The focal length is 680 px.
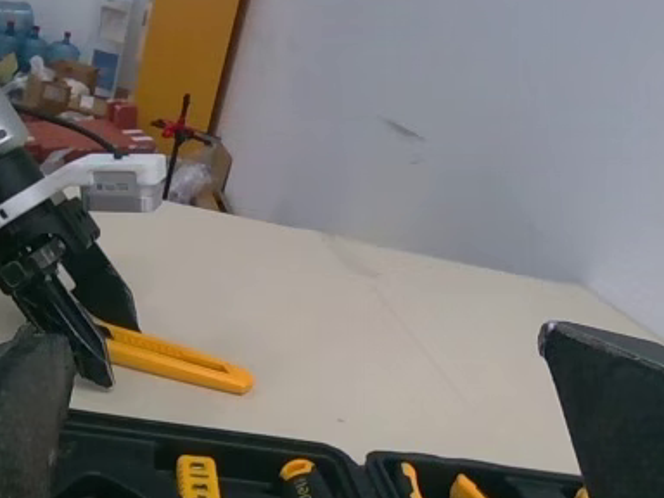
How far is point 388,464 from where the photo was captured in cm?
35.0

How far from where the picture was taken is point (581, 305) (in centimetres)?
86.1

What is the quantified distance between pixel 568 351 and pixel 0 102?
1.147 feet

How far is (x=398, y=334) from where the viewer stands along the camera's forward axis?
1.930ft

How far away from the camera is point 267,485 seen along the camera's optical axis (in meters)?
0.317

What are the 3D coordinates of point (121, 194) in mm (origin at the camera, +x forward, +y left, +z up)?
(378, 120, 31)

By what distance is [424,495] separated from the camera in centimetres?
35.6

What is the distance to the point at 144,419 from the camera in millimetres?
339

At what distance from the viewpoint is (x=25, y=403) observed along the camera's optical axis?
0.075 meters

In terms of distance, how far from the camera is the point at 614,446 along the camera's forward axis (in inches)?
3.25

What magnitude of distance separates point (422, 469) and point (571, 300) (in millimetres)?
573

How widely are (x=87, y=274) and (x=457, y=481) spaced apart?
9.49 inches

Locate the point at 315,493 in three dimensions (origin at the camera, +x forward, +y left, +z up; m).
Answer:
(0.302, 0.008, -0.110)

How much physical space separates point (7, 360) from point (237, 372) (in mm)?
337

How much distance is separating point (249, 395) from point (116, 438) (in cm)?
11.1

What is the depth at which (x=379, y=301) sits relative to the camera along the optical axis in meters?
0.651

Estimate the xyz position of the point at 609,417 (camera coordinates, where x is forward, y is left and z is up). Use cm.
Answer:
(8.4, -3.3, -2.0)
